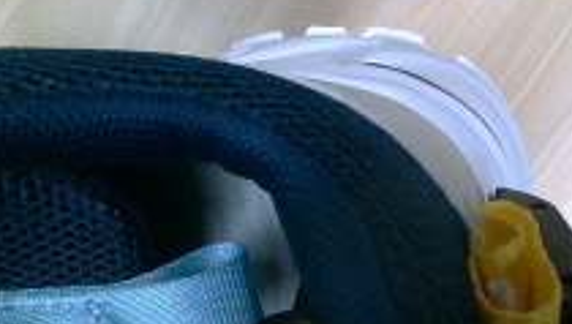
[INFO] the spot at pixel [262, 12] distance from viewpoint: 24.3 centimetres.
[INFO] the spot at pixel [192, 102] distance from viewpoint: 8.3 centimetres.
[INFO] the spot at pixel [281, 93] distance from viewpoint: 8.6 centimetres.
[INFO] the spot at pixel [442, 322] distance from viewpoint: 6.8 centimetres.
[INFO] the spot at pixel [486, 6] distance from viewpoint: 23.6 centimetres.
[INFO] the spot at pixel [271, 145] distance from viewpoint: 8.0 centimetres.
